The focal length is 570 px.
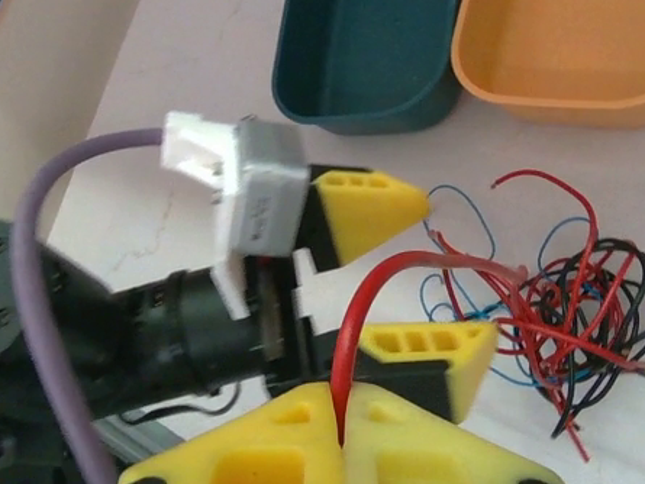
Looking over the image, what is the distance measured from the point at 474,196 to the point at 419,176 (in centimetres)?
5.2

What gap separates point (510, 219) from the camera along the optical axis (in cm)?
42.5

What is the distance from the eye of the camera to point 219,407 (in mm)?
534

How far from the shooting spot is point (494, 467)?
67 millimetres

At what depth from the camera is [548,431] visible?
384 mm

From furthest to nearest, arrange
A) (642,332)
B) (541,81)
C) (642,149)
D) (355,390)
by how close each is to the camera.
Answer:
(541,81), (642,149), (642,332), (355,390)

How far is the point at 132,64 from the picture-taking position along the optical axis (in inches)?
28.39

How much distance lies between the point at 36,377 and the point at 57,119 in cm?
65.9

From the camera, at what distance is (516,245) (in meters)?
0.42

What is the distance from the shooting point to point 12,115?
28.39 inches

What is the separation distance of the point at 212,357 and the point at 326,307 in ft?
0.83

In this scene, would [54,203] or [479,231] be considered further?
[54,203]

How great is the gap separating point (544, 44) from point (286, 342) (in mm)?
332

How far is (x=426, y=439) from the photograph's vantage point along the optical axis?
2.90 inches

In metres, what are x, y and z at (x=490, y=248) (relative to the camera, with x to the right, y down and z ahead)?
(0.127, 0.005, 0.429)

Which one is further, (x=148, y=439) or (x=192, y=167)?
(x=148, y=439)

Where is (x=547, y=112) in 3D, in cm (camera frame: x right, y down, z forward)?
(15.3, -8.8, 37.9)

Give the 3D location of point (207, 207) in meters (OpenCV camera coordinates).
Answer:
(-0.119, -0.036, 0.597)

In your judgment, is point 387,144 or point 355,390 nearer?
point 355,390

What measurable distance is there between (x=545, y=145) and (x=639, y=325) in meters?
0.14

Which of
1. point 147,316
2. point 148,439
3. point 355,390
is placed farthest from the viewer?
point 148,439

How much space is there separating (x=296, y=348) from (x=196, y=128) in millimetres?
100

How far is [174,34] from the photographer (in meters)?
0.69
